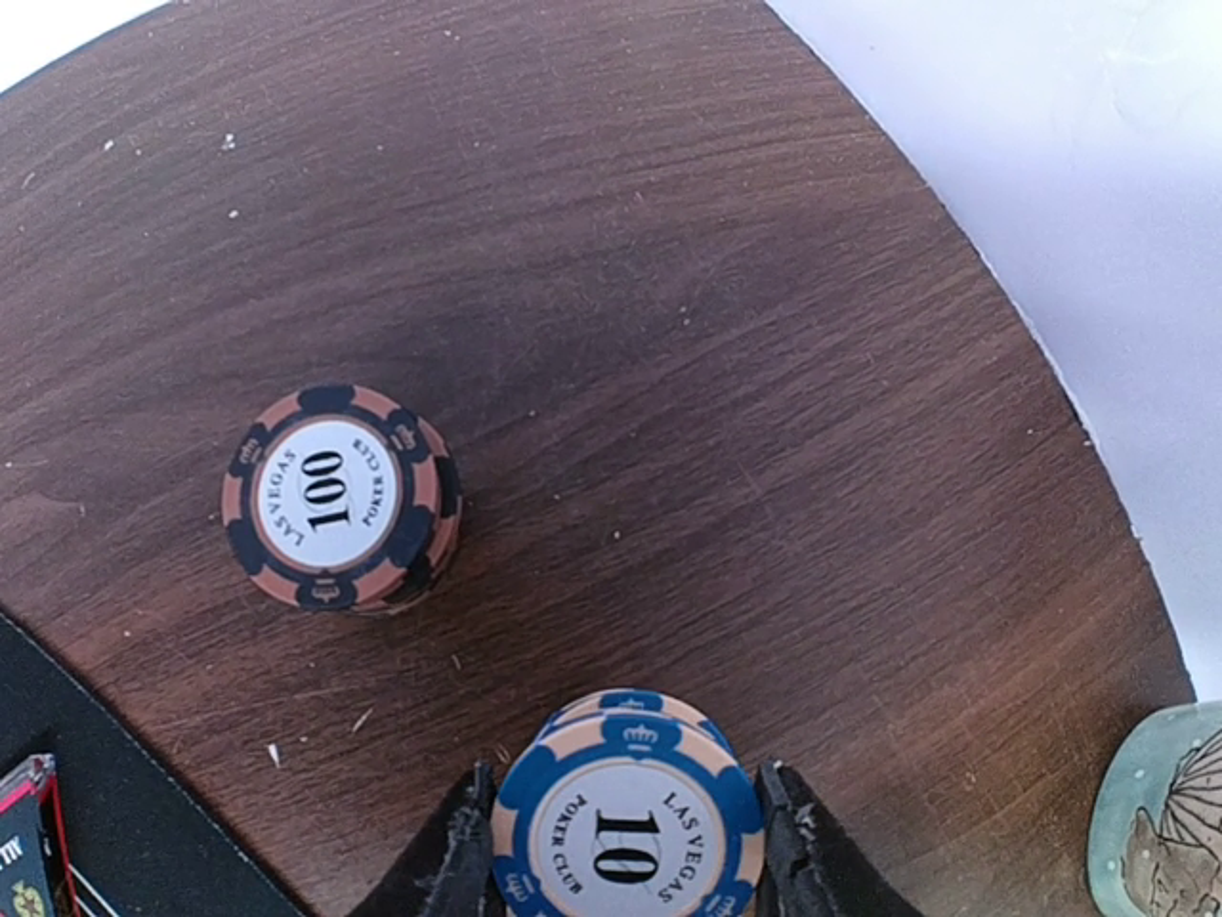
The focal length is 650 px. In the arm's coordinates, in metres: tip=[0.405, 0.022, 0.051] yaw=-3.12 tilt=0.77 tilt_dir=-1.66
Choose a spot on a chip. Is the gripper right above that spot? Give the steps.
Chip: at (625, 812)
Going straight down, the gripper lands at: (631, 801)
Gap right in the picture ≈ -0.002 m
Gap up in the picture ≈ 0.001 m
Picture right, in the arm's axes = (cos(yaw), sin(yaw)) = (cos(-3.12), sin(-3.12)) = (-1.000, -0.022)
Picture up, in the arm's axes = (-sin(yaw), cos(yaw)) = (0.022, -1.000)
Move = gap right × picture right + gap up × picture up = -0.002 × (-1.000, -0.022) + 0.001 × (0.022, -1.000) = (0.002, -0.001) m
New position = tip + move = (0.405, 0.022) + (0.002, -0.001) = (0.407, 0.021) m
Distance to move = √(0.002² + (-0.001)²) = 0.002 m
Lined up (within 0.02 m)? 0.002 < 0.02, so yes
